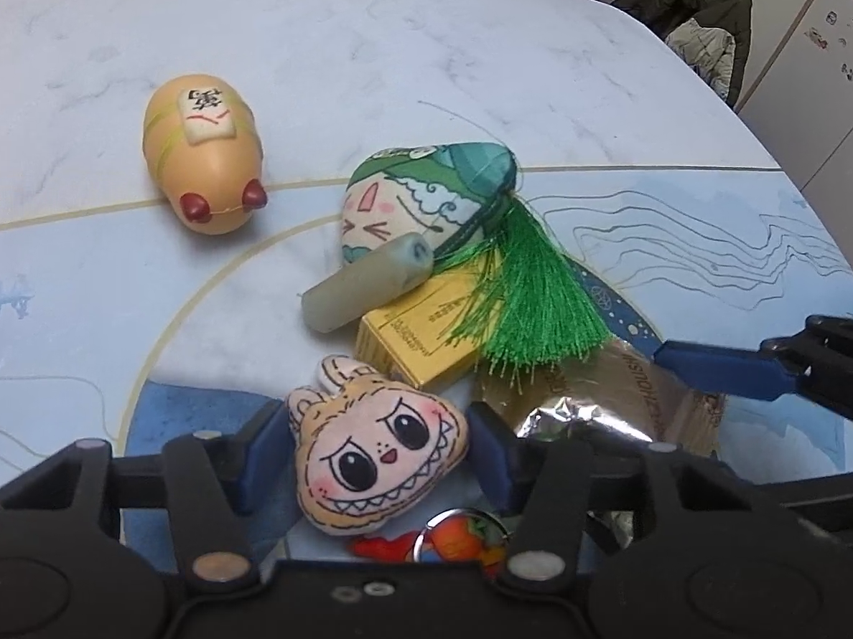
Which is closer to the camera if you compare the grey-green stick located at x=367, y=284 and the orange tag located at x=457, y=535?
the orange tag
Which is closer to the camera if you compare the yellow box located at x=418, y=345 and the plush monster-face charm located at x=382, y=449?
the plush monster-face charm
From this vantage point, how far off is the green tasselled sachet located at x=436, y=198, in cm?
18.0 cm
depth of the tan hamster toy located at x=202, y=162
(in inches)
7.1 in
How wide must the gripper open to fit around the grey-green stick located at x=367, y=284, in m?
0.017 m
